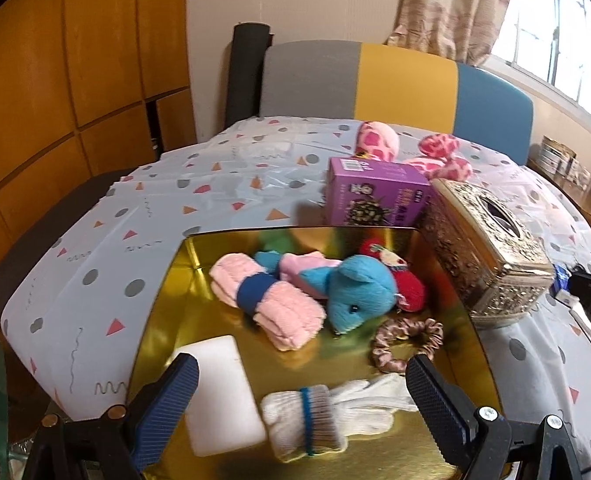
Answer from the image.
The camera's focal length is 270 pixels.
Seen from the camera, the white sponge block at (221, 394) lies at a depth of 6.8 inches.
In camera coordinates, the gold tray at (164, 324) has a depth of 8.7 inches.
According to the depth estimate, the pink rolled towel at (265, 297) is 9.1 inches from the camera.
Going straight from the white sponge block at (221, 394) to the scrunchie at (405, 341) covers 6.9 inches.
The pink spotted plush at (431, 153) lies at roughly 15.2 inches from the camera.
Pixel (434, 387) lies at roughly 3.0 inches from the camera.
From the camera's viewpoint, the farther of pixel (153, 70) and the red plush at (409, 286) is pixel (153, 70).
